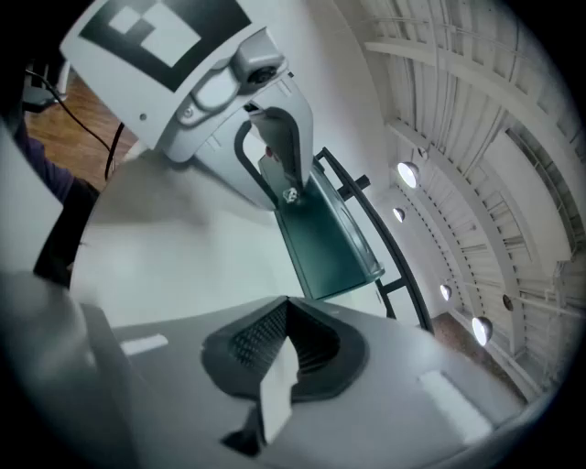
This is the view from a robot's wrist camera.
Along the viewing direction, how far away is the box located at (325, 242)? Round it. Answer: 16 cm
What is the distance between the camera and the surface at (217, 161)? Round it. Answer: 9 cm
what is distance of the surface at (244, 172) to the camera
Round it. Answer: 12 cm
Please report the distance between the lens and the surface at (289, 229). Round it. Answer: 19 cm
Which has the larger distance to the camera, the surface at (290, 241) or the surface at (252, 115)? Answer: The surface at (290, 241)
